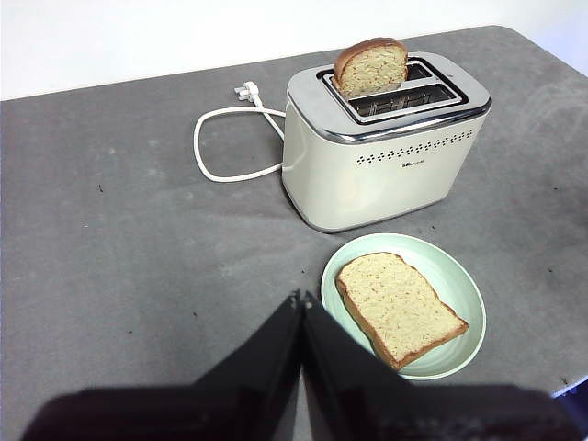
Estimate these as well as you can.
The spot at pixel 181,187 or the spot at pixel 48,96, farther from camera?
spot at pixel 48,96
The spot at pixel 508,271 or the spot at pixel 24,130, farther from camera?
spot at pixel 24,130
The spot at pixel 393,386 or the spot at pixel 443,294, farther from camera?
spot at pixel 443,294
